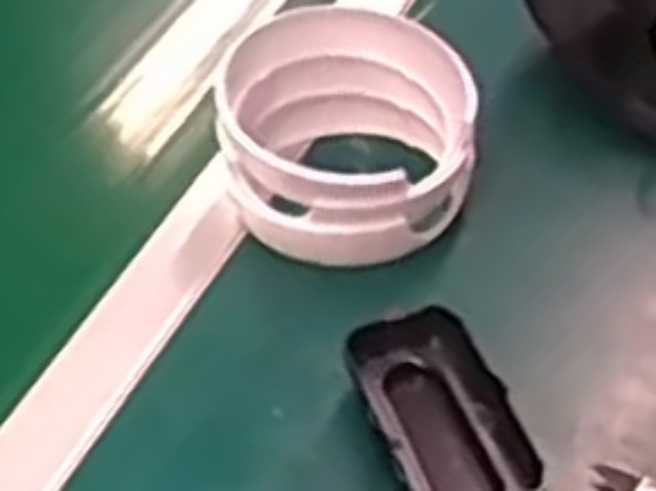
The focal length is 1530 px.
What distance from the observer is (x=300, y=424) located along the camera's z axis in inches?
24.60

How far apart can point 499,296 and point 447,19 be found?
1.043ft

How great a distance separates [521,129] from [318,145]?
0.104m

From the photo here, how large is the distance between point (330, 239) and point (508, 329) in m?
0.098

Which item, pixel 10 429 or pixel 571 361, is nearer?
pixel 571 361

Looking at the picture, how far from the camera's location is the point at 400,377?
2.108ft

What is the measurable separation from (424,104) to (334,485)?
22.8cm

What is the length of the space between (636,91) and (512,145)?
67mm

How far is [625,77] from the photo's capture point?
2.522 ft

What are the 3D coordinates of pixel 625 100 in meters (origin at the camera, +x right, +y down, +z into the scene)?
(0.150, -0.073, 0.772)

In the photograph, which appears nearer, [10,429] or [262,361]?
[262,361]

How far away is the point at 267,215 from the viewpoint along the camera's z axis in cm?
70.2

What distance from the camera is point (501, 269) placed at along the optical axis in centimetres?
68.4

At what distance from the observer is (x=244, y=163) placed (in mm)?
692

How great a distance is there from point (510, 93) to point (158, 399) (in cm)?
26.8

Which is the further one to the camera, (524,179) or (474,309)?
(524,179)

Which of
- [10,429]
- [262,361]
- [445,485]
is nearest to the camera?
[445,485]

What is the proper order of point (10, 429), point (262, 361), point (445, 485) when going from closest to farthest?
point (445, 485) < point (262, 361) < point (10, 429)

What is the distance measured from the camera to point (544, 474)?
599 mm

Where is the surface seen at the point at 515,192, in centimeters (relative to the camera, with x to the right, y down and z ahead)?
(9.2, -2.6, 75.1)

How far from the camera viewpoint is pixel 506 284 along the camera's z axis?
0.675 meters

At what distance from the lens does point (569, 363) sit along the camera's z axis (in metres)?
0.648

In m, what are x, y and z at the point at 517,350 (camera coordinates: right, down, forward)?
(0.080, 0.044, 0.645)
